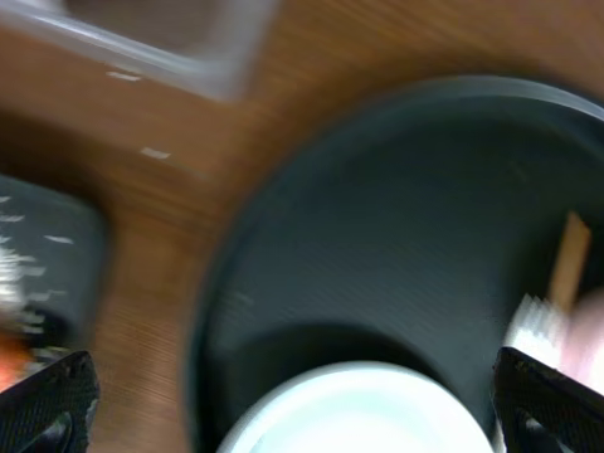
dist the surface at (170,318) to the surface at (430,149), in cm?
~19.9 cm
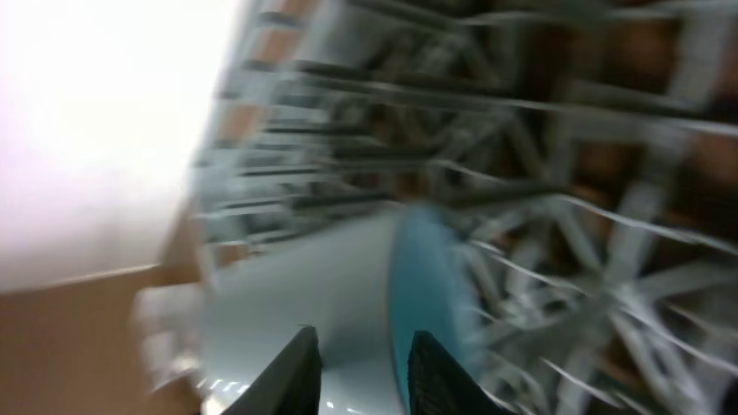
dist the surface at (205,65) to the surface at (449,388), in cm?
~49.6 cm
